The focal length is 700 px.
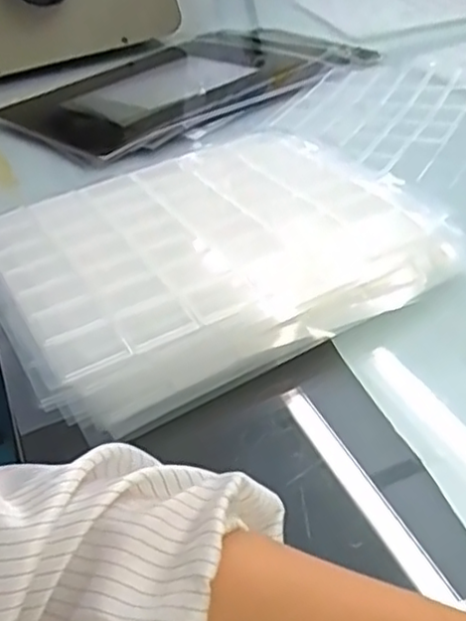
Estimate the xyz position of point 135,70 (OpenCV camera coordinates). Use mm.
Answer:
(-132, -326, 980)

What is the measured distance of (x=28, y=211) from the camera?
0.55m

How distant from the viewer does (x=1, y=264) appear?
1.579ft

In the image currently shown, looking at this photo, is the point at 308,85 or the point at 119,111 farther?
the point at 119,111

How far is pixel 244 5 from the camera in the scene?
159.7 centimetres

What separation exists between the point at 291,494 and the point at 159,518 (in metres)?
0.11

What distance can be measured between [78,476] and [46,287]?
208mm

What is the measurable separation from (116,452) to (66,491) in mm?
39

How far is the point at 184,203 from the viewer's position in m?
0.55

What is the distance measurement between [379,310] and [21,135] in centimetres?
58.5

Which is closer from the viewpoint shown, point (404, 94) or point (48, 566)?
point (48, 566)

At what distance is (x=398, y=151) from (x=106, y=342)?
39.5 cm

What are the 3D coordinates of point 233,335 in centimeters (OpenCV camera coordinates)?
(0.0, 1.5, 41.5)

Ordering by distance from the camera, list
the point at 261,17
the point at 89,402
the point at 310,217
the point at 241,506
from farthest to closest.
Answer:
the point at 261,17, the point at 310,217, the point at 89,402, the point at 241,506

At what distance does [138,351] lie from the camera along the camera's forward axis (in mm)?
394

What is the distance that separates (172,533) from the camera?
24.8 centimetres

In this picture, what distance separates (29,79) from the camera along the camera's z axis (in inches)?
44.08

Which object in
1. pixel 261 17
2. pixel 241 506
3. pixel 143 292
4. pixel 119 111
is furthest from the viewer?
pixel 261 17

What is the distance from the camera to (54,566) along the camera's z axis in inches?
9.48

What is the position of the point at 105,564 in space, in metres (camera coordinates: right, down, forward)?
(-0.044, 0.088, 0.240)

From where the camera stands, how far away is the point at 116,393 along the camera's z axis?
388 mm

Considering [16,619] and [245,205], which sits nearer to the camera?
[16,619]

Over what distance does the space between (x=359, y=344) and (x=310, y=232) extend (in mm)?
92
